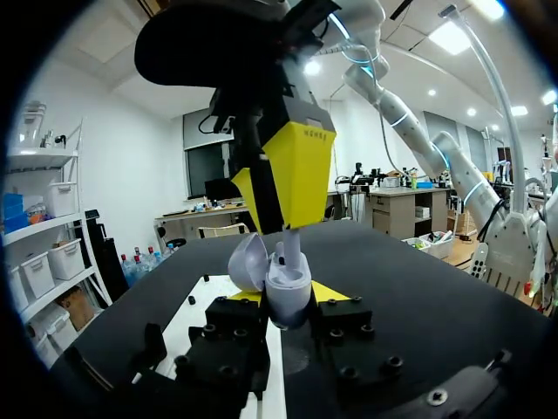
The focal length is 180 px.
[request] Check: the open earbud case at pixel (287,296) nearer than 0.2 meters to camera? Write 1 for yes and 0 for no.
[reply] 1
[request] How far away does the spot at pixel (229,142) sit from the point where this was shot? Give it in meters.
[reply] 2.866
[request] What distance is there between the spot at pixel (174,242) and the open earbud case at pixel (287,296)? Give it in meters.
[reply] 2.455
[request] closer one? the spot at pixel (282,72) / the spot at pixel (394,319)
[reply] spot at pixel (282,72)
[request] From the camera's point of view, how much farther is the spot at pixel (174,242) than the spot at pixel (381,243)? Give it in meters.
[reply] 1.609
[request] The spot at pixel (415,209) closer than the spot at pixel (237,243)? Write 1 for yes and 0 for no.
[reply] 0
